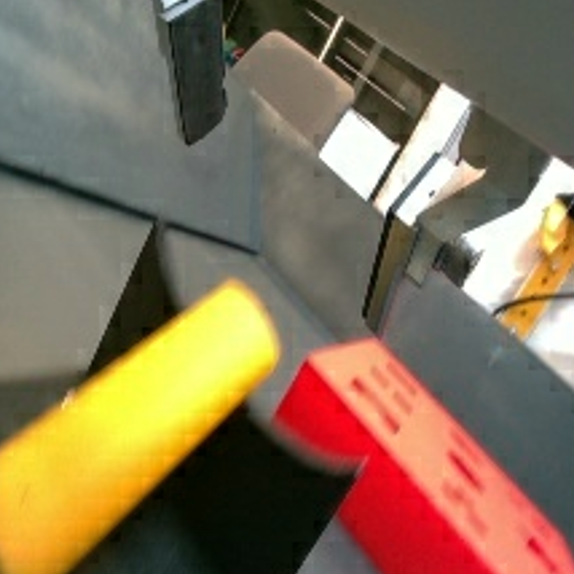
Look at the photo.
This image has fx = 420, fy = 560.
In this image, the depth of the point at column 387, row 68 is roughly 430.8 centimetres.
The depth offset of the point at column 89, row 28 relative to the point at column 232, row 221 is -19.8 centimetres.
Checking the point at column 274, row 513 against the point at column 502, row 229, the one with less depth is the point at column 274, row 513.
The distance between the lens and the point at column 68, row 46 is 35.0 centimetres.
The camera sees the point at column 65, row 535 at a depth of 10.9 centimetres.
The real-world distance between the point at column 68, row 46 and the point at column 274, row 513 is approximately 34.7 centimetres.
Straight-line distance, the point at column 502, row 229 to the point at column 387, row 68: 409.8 centimetres.
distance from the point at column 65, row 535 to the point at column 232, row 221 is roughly 47.9 centimetres
